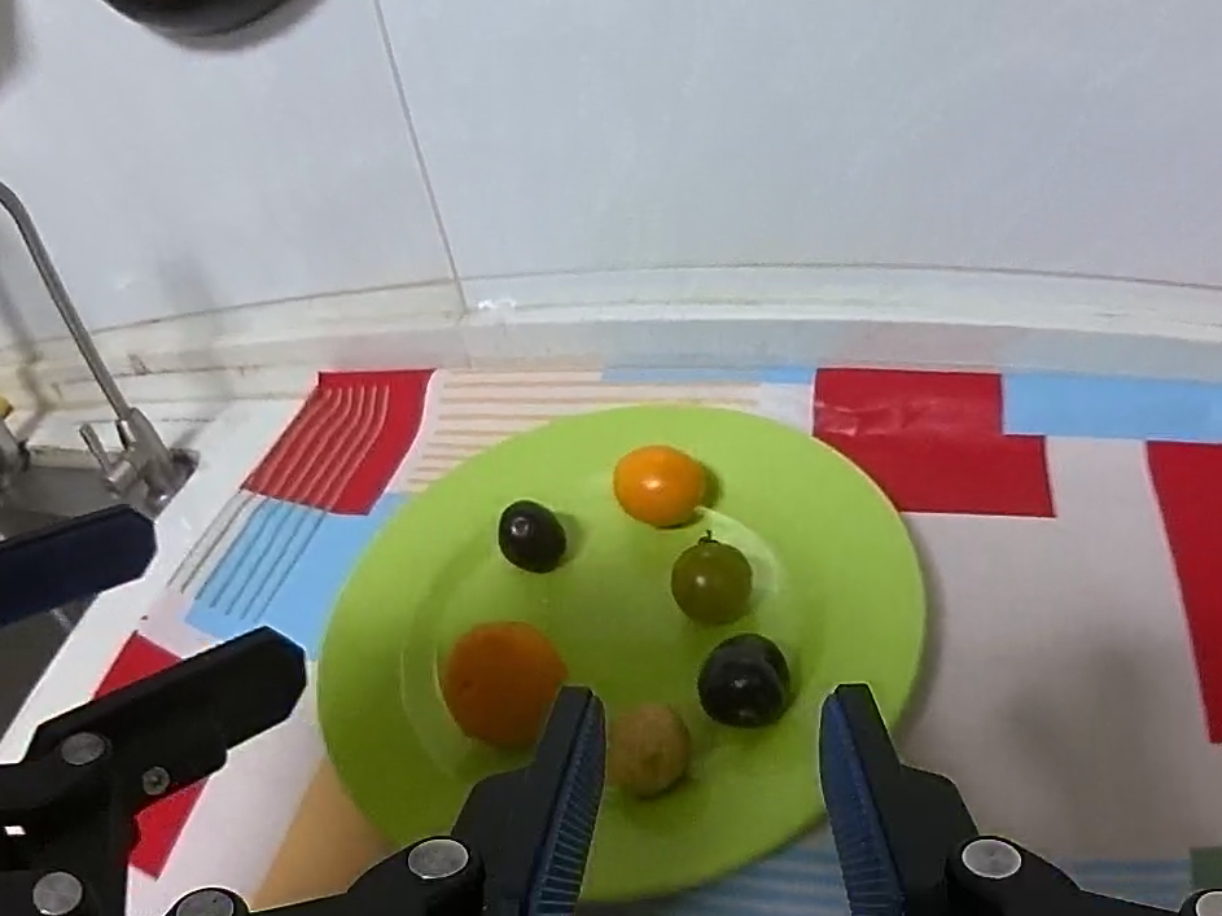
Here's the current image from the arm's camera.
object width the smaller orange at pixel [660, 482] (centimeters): 3.6
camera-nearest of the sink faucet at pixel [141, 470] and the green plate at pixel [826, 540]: green plate
